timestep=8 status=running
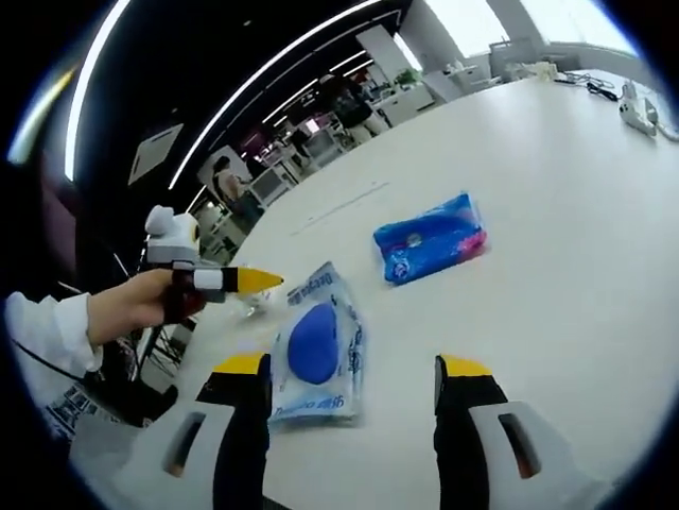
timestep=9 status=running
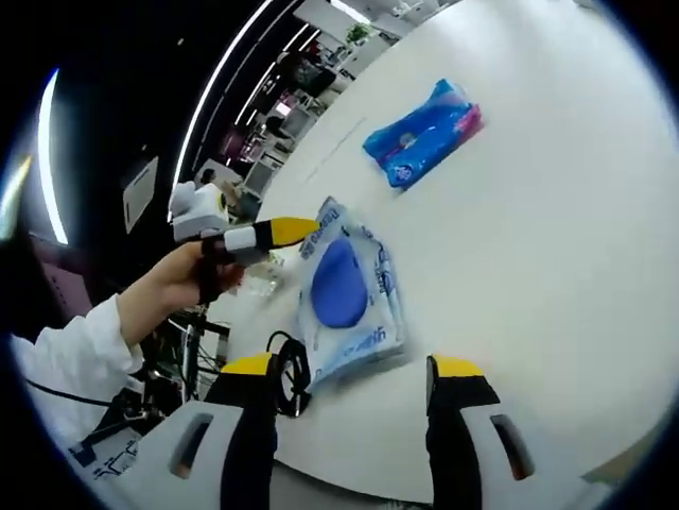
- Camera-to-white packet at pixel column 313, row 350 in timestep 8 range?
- 9.7 in.
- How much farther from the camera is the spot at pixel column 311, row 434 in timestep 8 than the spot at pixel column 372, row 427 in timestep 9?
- 1.5 in.
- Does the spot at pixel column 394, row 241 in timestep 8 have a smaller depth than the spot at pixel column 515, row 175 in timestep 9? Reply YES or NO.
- NO.
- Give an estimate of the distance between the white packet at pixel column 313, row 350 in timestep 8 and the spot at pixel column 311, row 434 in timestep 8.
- 4.0 in.
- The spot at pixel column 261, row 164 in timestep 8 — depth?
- 109.6 in.
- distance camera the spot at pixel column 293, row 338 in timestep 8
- 11.1 in.
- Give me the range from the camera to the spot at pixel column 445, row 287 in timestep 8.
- 8.6 in.
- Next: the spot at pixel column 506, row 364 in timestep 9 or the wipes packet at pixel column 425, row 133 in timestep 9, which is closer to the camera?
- The spot at pixel column 506, row 364 in timestep 9.
